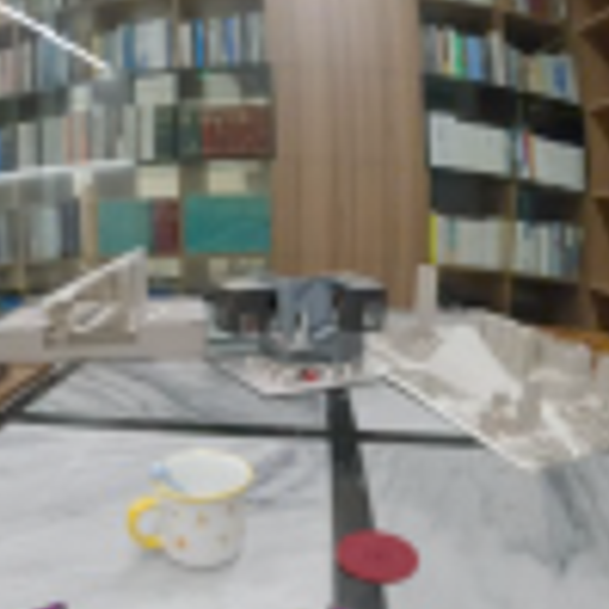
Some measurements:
For this image, determine the depth of the marble-topped table at [64, 587].
Around 0.43 metres.
Tell me the distance between the camera and the white jug-like vessel at [206, 513].
Around 0.46 metres.
How much distance separates the camera from the point at [255, 507]?
Around 0.61 metres.
What distance is the point at [439, 249] from the camera at?
Around 2.61 metres.
